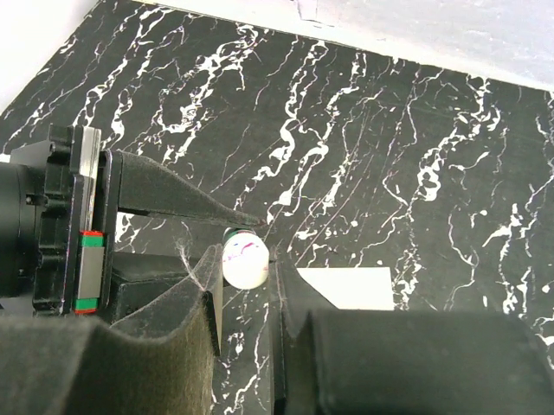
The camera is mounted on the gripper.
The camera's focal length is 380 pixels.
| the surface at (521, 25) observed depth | 43.3 centimeters |
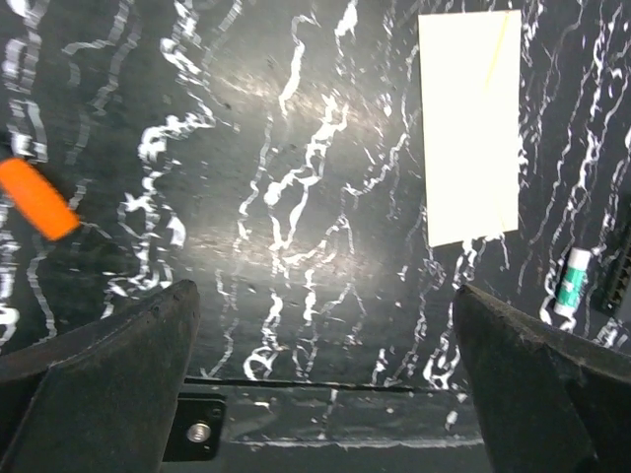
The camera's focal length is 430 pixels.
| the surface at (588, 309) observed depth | 53.6 centimeters |
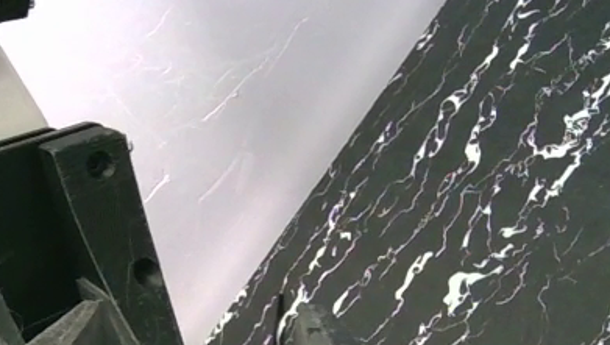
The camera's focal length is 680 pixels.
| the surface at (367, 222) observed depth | 69.8 centimeters |
